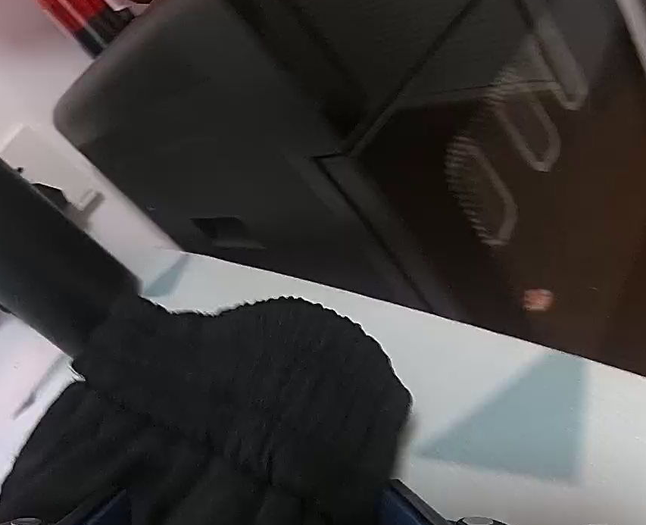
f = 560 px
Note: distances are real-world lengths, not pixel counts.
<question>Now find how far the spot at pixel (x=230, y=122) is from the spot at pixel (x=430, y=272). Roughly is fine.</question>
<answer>Approximately 10 cm.</answer>
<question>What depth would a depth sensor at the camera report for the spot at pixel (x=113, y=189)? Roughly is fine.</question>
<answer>Approximately 45 cm.</answer>
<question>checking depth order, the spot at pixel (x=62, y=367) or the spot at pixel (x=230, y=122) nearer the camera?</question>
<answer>The spot at pixel (x=230, y=122).</answer>
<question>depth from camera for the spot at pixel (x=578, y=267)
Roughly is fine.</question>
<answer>Approximately 33 cm.</answer>
